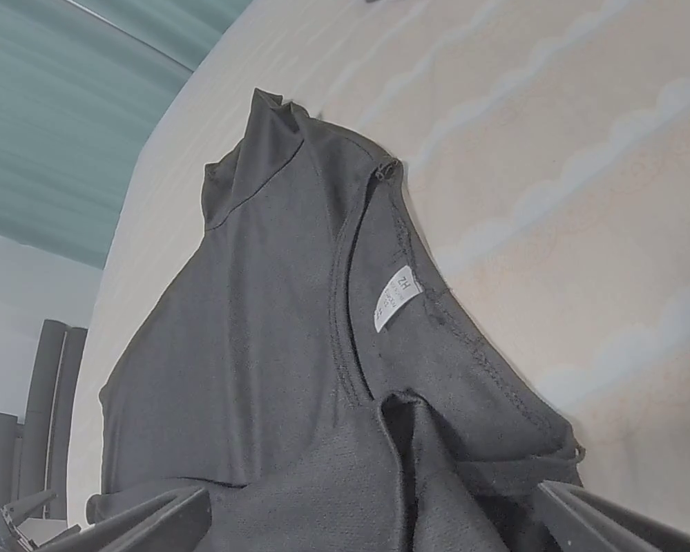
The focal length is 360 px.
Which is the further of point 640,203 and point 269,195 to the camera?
point 269,195

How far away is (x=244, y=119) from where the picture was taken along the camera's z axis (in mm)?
472

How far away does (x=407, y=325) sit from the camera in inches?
6.57

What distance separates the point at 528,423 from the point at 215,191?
0.384 metres

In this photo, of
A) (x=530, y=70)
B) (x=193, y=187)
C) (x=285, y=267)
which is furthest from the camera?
(x=193, y=187)

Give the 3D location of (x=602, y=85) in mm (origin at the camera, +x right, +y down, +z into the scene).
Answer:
(125, -98, 142)

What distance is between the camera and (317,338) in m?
0.210

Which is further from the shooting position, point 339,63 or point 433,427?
point 339,63

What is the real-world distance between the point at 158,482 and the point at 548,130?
16.46 inches

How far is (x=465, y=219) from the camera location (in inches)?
6.84

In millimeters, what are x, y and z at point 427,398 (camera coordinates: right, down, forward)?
(36, 53, 147)

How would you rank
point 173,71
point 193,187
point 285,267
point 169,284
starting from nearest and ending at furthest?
point 285,267, point 169,284, point 193,187, point 173,71

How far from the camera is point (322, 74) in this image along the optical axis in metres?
0.352

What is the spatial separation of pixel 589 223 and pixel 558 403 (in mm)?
75

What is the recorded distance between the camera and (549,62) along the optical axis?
16.8cm

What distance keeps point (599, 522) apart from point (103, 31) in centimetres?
190.8

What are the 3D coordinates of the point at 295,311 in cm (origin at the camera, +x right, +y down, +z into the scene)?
(-3.2, 2.3, 23.3)

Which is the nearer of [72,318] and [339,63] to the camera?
[339,63]

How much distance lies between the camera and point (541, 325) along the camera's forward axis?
131 millimetres

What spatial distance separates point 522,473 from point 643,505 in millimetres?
45

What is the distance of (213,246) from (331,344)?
221mm

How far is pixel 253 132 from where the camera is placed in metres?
0.348

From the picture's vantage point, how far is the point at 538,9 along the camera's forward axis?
18.6cm
